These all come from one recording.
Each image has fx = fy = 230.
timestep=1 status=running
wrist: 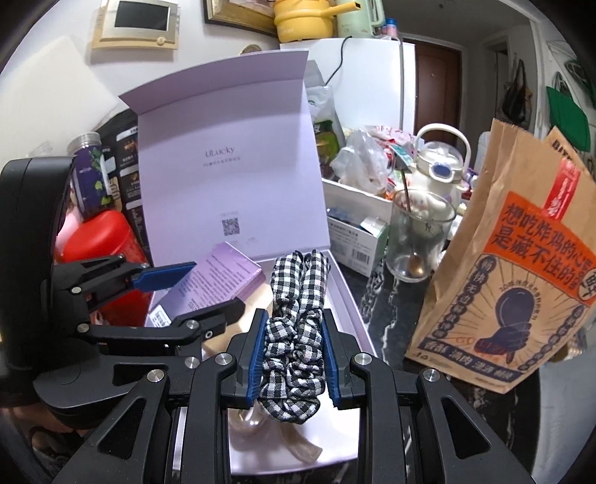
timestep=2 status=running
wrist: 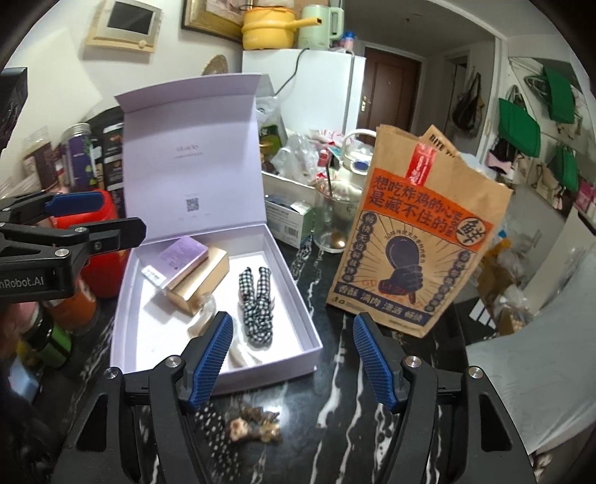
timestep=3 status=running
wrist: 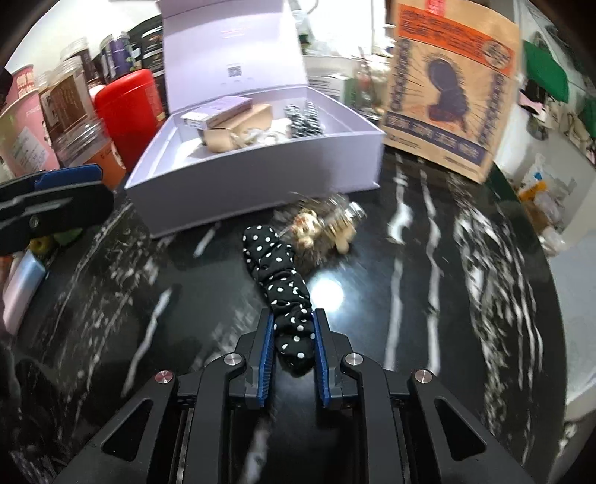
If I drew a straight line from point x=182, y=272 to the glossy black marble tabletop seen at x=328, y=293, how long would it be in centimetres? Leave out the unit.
10.9
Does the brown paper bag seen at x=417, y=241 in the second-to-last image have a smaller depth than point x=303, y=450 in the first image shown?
no
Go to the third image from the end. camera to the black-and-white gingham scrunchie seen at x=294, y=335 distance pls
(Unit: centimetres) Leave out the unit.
9.8
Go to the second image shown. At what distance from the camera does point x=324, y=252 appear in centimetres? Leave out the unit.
40.7
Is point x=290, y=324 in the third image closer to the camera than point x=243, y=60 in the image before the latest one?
yes
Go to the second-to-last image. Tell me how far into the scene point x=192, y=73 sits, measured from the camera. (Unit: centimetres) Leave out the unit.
55.9
